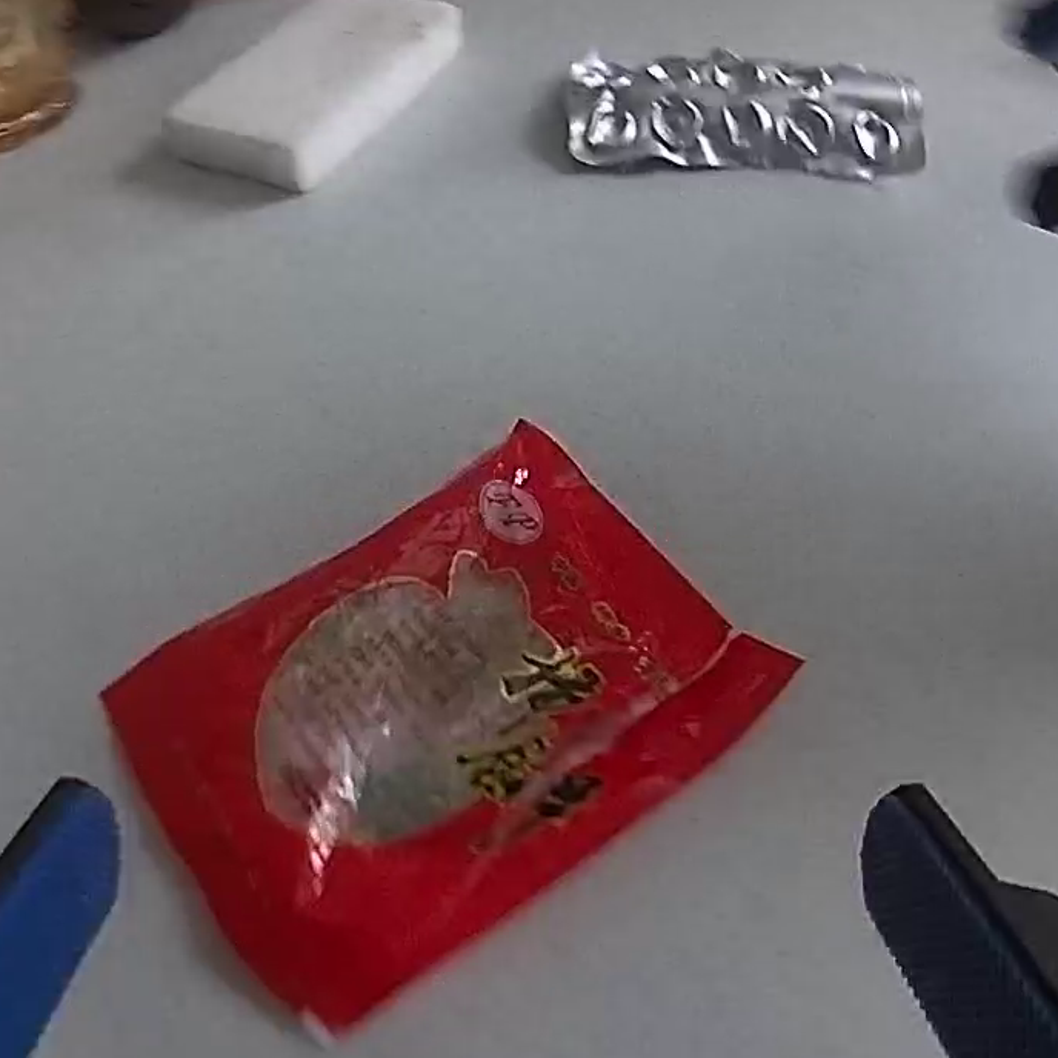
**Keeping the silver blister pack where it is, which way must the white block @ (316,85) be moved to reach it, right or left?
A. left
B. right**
B

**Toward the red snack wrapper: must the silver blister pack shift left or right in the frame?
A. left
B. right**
A

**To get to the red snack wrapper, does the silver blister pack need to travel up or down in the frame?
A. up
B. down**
B

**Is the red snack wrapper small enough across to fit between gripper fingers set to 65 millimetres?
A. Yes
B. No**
B

